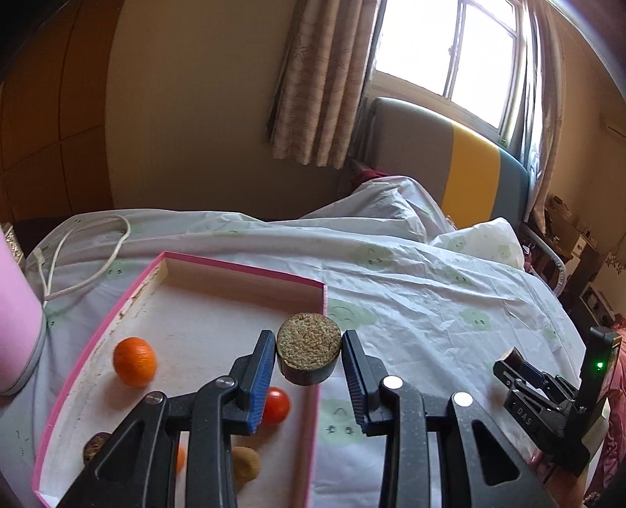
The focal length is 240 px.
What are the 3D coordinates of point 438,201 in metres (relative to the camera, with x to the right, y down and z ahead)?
(0.606, -0.336, 0.965)

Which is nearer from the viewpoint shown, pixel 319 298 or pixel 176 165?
pixel 319 298

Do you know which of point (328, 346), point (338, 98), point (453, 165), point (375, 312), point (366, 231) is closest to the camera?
point (328, 346)

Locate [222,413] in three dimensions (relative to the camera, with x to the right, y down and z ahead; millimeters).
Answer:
(-27, 45, 64)

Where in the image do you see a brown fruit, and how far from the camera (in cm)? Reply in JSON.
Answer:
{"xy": [245, 465], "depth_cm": 10.4}

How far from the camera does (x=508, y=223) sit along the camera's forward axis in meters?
0.586

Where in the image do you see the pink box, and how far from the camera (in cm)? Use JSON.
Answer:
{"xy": [121, 309], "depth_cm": 17.4}

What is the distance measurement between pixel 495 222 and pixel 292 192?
93.2 centimetres

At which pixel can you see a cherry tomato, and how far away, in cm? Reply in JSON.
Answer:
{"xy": [277, 405], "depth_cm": 14.3}

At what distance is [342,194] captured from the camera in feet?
3.766

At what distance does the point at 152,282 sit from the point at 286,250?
174 millimetres

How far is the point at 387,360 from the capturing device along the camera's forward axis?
22.2cm

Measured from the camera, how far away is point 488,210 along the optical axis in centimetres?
100.1

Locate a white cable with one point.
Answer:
(119, 245)

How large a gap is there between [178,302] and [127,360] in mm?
97

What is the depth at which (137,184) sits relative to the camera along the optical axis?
1080mm

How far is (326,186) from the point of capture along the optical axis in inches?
45.82

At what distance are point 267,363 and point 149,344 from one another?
6.09 inches

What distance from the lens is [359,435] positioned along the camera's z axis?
15.7cm

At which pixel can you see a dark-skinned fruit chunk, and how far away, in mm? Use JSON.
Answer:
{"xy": [308, 347], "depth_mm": 115}

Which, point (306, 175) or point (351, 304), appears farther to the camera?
point (306, 175)

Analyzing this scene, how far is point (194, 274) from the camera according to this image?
242 mm
